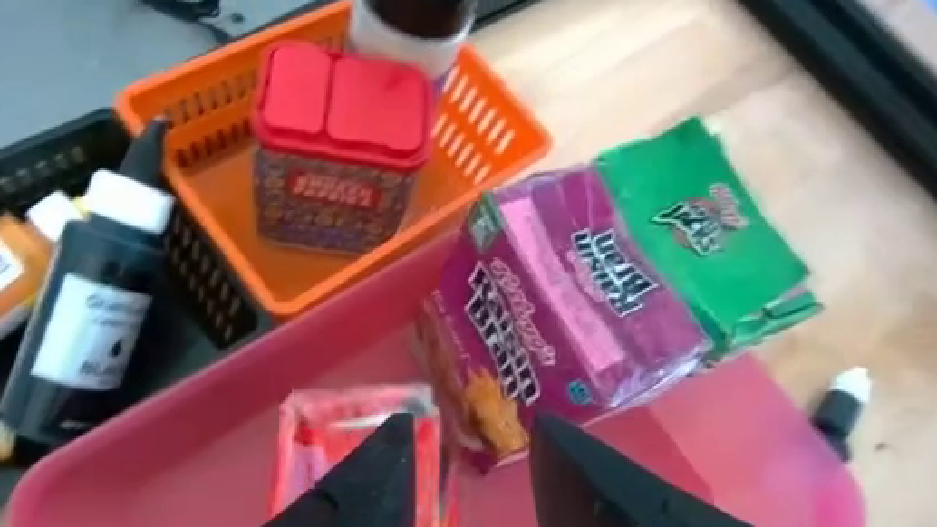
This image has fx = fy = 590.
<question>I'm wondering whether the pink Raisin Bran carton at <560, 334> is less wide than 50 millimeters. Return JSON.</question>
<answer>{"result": false}</answer>
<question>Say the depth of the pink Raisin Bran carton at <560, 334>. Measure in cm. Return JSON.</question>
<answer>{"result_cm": 16.2}</answer>
